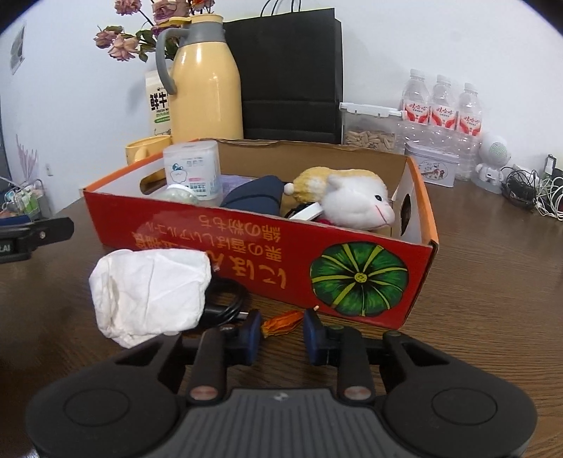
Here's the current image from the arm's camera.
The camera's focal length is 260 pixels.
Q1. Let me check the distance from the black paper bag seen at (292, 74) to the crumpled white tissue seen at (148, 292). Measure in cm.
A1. approx 47.1 centimeters

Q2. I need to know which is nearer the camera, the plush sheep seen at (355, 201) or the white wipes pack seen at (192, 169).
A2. The plush sheep is the nearer one.

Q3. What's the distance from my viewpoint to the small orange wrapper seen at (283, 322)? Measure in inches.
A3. The camera is 6.4 inches from the small orange wrapper seen at (283, 322).

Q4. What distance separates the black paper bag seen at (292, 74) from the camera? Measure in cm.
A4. It's 42.3 centimeters away.

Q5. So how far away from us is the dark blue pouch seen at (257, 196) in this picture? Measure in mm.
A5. Around 243 millimeters.

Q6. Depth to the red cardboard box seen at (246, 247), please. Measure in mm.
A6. Depth: 169 millimeters.

